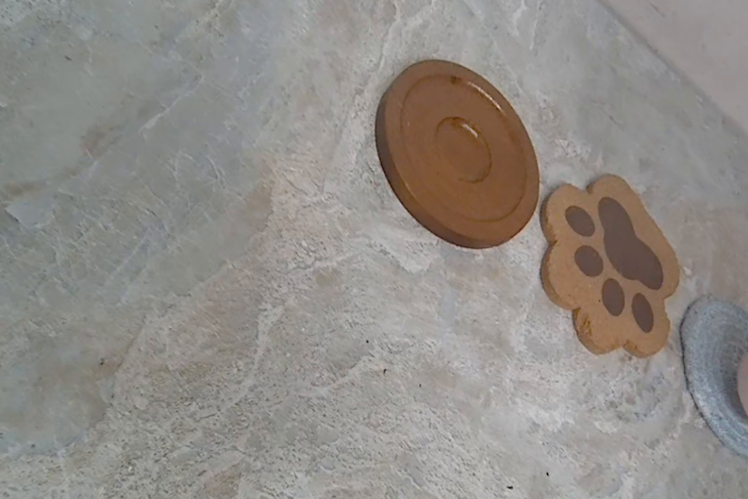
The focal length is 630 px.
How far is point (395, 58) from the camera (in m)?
0.377
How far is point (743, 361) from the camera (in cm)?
42.7
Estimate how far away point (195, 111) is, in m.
0.304
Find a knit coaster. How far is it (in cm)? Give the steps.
Position in the image: (716, 365)
Edges: (716, 299), (735, 453)
Span in the image = sqrt((735 - 716)**2 + (453 - 299)**2) = 155 px
Physical span ~ 10.3 cm
Distance from the camera = focal length * physical span / span in the image = 630 * 10.3 / 155 = 41.9 cm
